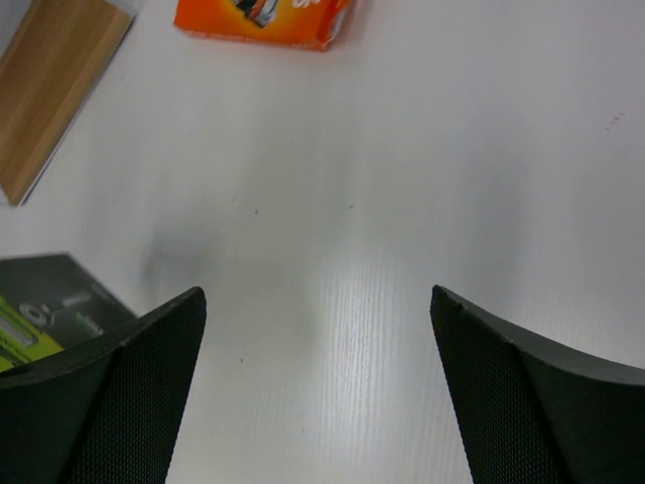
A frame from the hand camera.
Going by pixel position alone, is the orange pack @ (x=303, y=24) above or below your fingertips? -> Above
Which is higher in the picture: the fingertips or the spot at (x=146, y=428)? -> The fingertips
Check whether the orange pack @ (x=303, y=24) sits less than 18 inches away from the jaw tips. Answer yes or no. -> Yes
